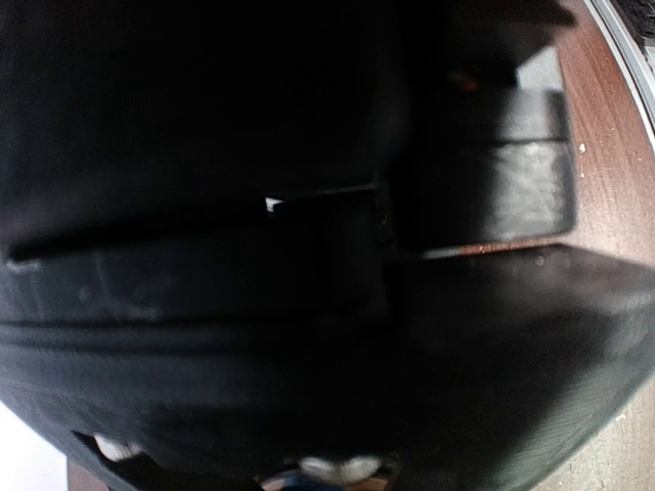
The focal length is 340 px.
> The surface at (604,177) is how far from the camera (inches)? Answer in JSON.
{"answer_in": 8}
> Tell me the distance from the viewpoint to the surface at (614,119). Use inches. Answer in JSON.
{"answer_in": 8}
> Next, the distance between the surface at (613,161) and the surface at (599,85). Use inches. Answer in JSON.
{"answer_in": 3}
> What's the depth of the surface at (599,85) in this frame (inches)? Answer in JSON.
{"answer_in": 8}
> What distance separates the surface at (605,122) from the camera (inches)? Answer in JSON.
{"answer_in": 8}
> Estimate the real-world distance between the surface at (624,197) and the surface at (614,119). Use inches. Answer in JSON.
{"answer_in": 3}
